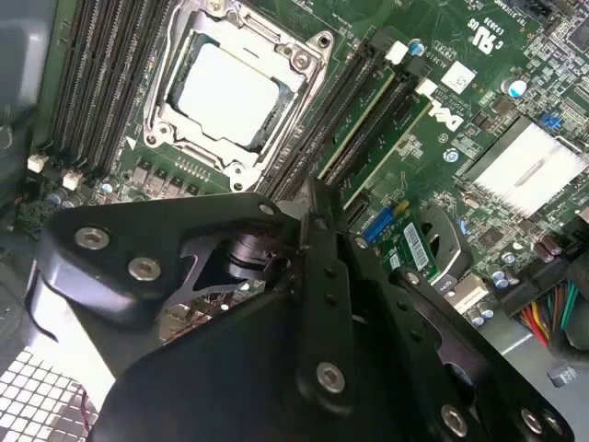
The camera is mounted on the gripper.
What depth does the camera see the spot at column 43, row 21 at? [metres] Round it.
0.17 m
Which one is more distant from the lens: the spot at column 325, row 355 or the spot at column 534, row 367?
the spot at column 534, row 367
Report the depth value at the spot at column 211, row 22. [metres] Round it.
0.17 m
For this image, determine the depth of the spot at column 269, row 98. [metres] Round it.
0.19 m
How far away does the spot at column 132, row 121 sit from the point where this was shot? [metres] Round it.
0.20 m
how far away is the spot at column 567, row 149 from the camera in this shot
[metres] Round it.
0.19 m
